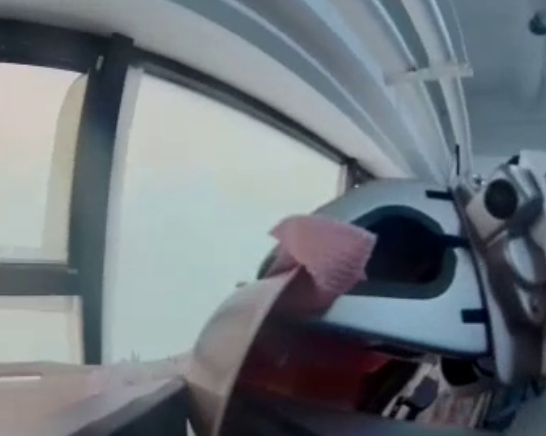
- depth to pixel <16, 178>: 20.0 inches
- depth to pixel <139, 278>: 32.6 inches
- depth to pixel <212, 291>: 43.0 inches
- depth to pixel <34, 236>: 21.9 inches
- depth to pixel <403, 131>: 71.6 inches
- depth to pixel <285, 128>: 54.5 inches
